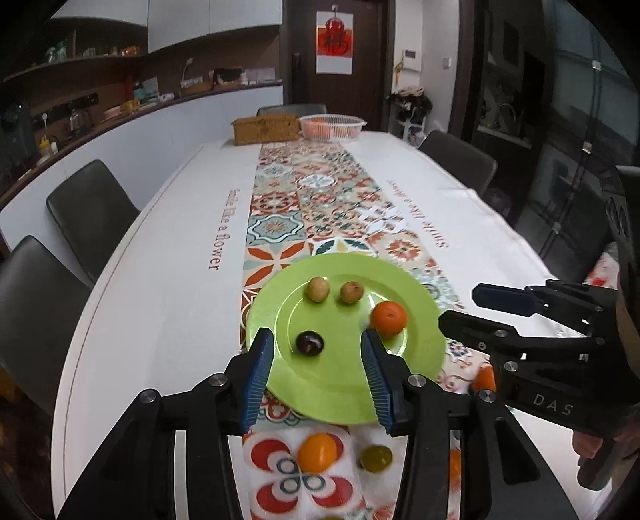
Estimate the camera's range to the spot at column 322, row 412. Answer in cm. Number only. 19
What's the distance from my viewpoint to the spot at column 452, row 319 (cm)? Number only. 14
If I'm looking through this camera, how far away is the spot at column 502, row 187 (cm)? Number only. 183
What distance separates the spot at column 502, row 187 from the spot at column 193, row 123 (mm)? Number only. 2793
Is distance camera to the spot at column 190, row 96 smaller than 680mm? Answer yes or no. No
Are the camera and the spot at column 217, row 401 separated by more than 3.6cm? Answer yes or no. Yes
